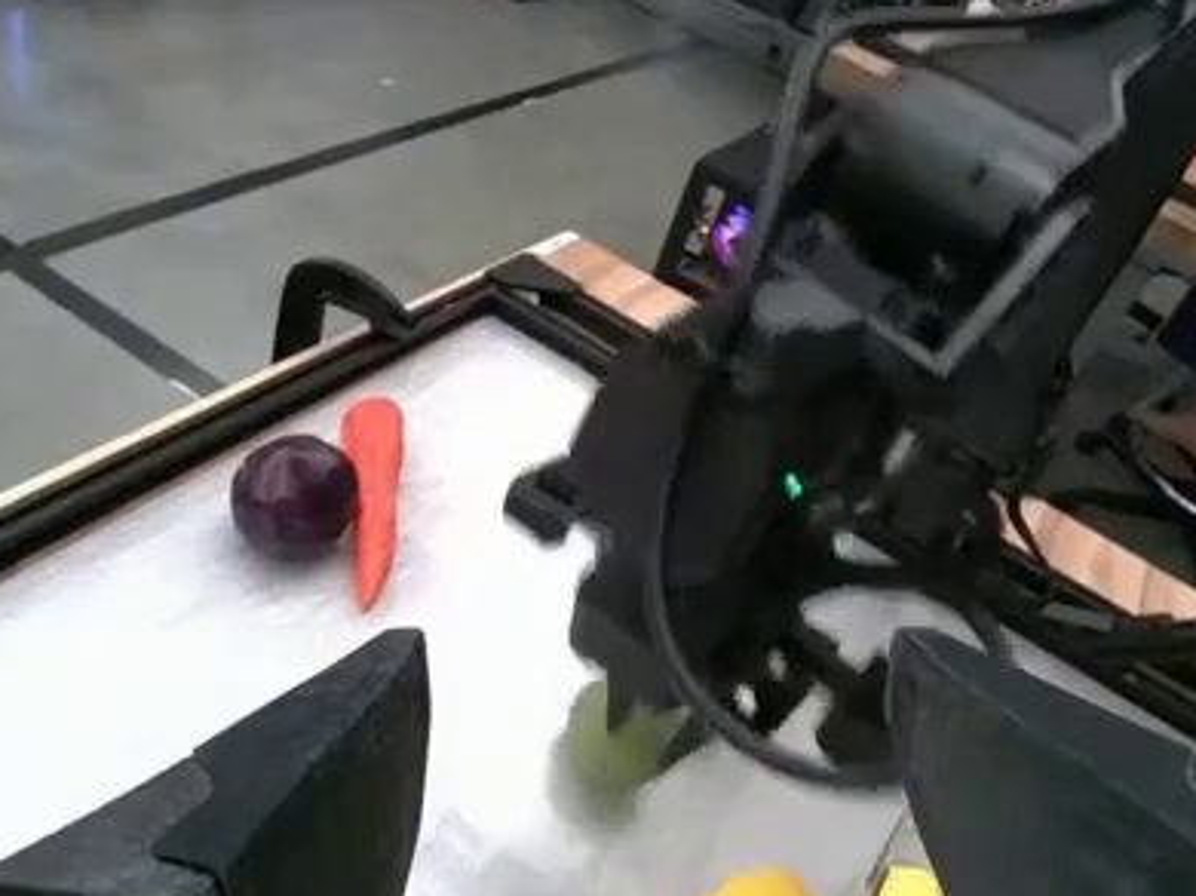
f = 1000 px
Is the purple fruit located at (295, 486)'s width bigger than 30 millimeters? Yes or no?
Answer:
Yes.
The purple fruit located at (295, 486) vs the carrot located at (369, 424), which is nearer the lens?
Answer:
purple fruit
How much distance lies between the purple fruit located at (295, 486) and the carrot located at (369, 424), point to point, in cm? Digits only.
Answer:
9.4
